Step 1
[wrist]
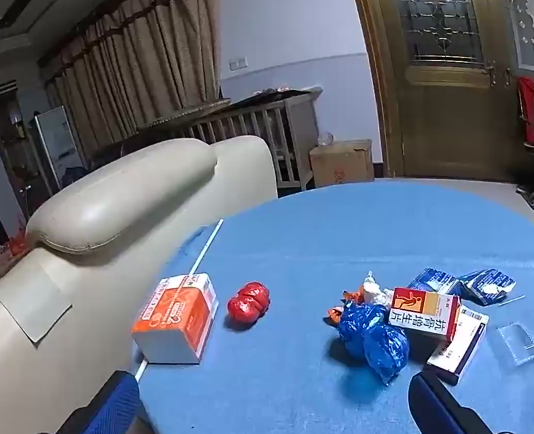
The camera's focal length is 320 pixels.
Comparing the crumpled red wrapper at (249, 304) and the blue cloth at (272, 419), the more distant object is the crumpled red wrapper.
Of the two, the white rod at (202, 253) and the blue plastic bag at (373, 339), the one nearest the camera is the blue plastic bag.
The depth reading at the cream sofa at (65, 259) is 50 centimeters.
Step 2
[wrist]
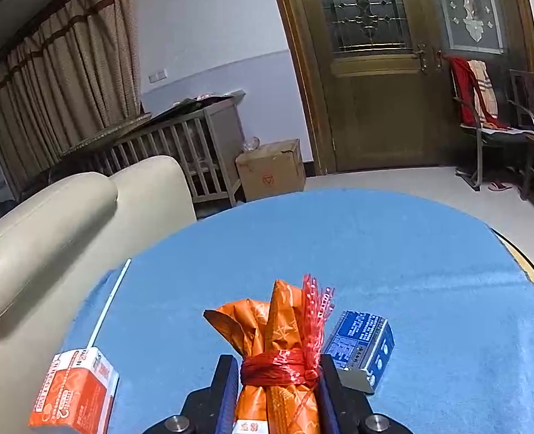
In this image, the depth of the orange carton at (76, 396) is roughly 28 centimeters.
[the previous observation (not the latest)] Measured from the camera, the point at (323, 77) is 257 centimeters away.
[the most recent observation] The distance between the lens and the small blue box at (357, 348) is 30 centimeters.
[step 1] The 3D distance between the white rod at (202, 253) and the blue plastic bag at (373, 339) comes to 48 centimeters.
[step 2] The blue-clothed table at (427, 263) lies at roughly 46 centimeters from the camera.
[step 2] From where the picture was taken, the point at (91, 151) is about 222 centimeters away.
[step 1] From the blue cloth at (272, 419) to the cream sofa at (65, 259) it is 46 centimeters.
